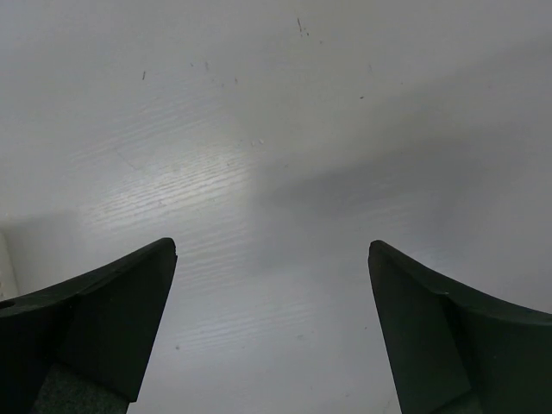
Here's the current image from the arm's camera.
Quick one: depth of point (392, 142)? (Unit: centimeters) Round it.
24
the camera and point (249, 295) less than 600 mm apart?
yes
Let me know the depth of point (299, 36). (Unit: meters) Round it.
0.23
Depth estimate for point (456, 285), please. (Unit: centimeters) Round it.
9
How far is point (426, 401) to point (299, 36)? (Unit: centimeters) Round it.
22
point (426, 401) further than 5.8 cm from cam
yes
